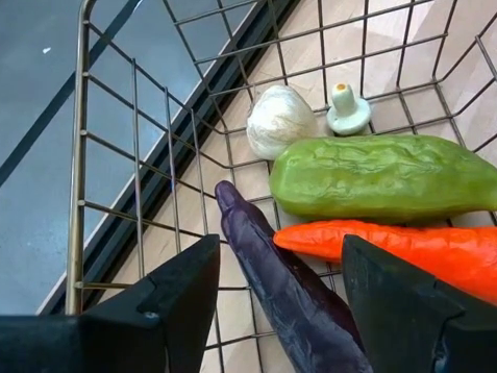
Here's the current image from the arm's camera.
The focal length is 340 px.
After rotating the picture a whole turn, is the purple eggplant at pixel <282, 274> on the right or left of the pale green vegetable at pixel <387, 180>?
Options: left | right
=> left
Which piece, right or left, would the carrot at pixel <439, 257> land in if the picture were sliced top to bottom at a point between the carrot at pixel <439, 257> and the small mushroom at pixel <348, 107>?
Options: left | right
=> right
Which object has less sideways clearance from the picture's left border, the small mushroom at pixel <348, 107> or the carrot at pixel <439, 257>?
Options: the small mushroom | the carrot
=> the small mushroom
